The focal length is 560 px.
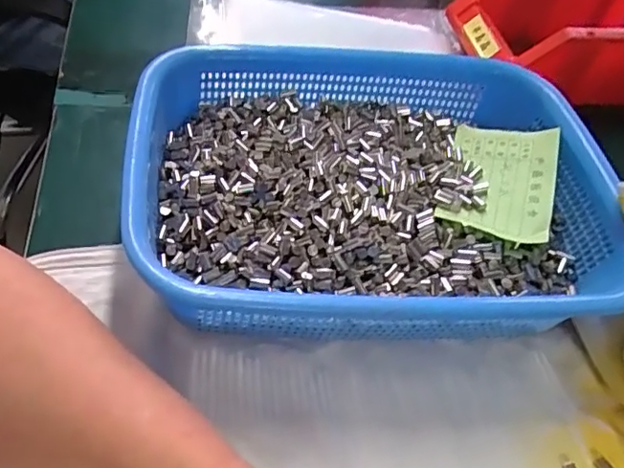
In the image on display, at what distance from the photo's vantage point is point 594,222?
0.36m

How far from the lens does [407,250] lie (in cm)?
34.0

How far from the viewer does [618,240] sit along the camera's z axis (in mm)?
340

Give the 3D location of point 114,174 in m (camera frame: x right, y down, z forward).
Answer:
(-0.138, -0.041, 0.375)

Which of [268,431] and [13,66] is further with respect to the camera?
[13,66]

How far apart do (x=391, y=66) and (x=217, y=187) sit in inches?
6.34

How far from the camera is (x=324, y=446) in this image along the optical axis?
29.6 centimetres

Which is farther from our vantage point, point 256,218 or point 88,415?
point 256,218

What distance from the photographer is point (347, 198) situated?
1.144 ft

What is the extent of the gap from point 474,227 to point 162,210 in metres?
0.19

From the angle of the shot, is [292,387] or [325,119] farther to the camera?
[325,119]

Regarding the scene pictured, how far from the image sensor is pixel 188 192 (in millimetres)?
335

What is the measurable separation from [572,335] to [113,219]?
0.30m

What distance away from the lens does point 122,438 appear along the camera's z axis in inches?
8.80

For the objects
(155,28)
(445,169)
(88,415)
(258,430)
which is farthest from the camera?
(155,28)

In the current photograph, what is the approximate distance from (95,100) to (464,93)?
28.6 centimetres

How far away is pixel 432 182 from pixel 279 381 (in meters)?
0.16

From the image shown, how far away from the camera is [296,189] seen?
344mm

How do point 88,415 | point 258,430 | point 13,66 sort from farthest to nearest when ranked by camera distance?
point 13,66, point 258,430, point 88,415

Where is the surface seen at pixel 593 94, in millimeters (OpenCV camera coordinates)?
(227, -115, 490)

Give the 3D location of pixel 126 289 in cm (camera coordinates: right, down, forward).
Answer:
(-11.0, 3.3, 32.3)

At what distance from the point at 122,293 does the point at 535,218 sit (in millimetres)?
252

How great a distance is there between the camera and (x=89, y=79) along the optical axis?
44.3cm
